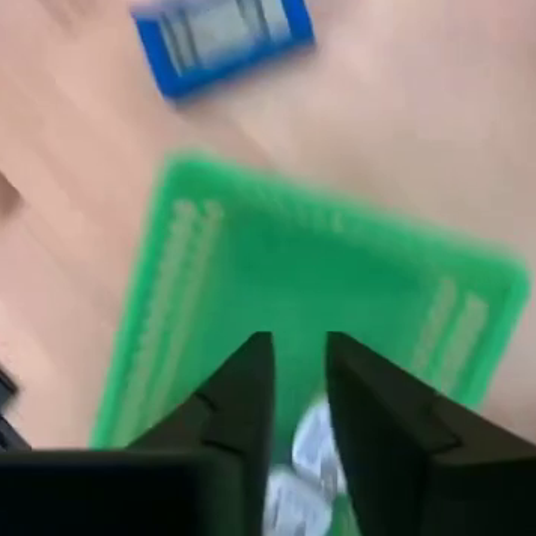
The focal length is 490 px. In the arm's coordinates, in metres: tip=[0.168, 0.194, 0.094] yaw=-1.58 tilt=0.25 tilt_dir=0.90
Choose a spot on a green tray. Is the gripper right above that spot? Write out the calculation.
Green tray: at (273, 258)
Where the gripper would land: (324, 264)
Offset right in the image ≈ -0.021 m
Offset up in the image ≈ 0.002 m
Image right, in the arm's axes = (cos(yaw), sin(yaw)) = (cos(-1.58), sin(-1.58)) = (-0.009, -1.000)
Image up, in the arm's axes = (-sin(yaw), cos(yaw)) = (1.000, -0.009)
Move = offset right × image right + offset up × image up = -0.021 × (-0.009, -1.000) + 0.002 × (1.000, -0.009) = (0.002, 0.021) m
Target = tip + move = (0.168, 0.194) + (0.002, 0.021) = (0.170, 0.215) m
Length of the move = √(0.002² + 0.021²) = 0.021 m
Lined up (within 0.02 m)? 0.021 ≥ 0.02, so no
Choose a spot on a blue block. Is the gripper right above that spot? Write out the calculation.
Blue block: at (213, 33)
Where the gripper would land: (324, 264)
Offset right in the image ≈ -0.044 m
Offset up in the image ≈ 0.089 m
Image right, in the arm's axes = (cos(yaw), sin(yaw)) = (cos(-1.58), sin(-1.58)) = (-0.009, -1.000)
Image up, in the arm's axes = (-sin(yaw), cos(yaw)) = (1.000, -0.009)
Move = offset right × image right + offset up × image up = -0.044 × (-0.009, -1.000) + 0.089 × (1.000, -0.009) = (0.089, 0.043) m
Target = tip + move = (0.168, 0.194) + (0.089, 0.043) = (0.257, 0.237) m
Length of the move = √(0.089² + 0.043²) = 0.099 m
Lined up (within 0.02 m)? 0.099 ≥ 0.02, so no
